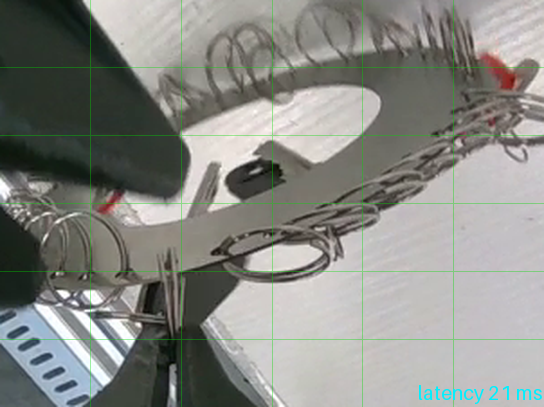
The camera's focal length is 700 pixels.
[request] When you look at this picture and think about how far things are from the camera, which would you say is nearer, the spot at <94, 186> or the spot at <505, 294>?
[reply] The spot at <94, 186>
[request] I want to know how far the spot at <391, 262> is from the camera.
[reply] Roughly 0.299 m
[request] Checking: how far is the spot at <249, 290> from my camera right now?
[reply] Roughly 0.321 m
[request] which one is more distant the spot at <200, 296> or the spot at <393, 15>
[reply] The spot at <393, 15>
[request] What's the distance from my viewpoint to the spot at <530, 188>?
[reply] Roughly 0.274 m
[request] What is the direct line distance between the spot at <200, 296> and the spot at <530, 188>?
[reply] Roughly 0.167 m
